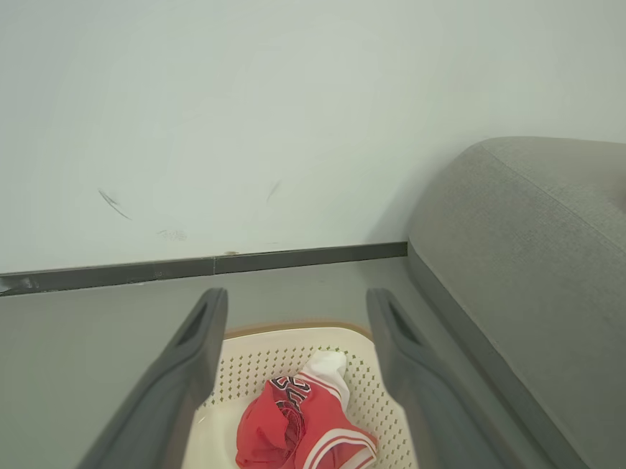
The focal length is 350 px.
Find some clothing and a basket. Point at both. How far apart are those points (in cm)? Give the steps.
Clothing: pixel (306, 451), depth ≈ 40.3 cm
Basket: pixel (264, 356), depth ≈ 47.6 cm
Difference in the image plane ≈ 10.4 cm
Depth difference = 47.6 - 40.3 = 7.3 cm
Distance = sqrt(difference in the image plane^2 + depth difference^2) = sqrt(10.4^2 + 7.3^2) = 12.7 cm
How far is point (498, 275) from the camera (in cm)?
53.1
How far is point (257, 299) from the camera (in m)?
0.69
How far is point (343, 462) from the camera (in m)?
0.43
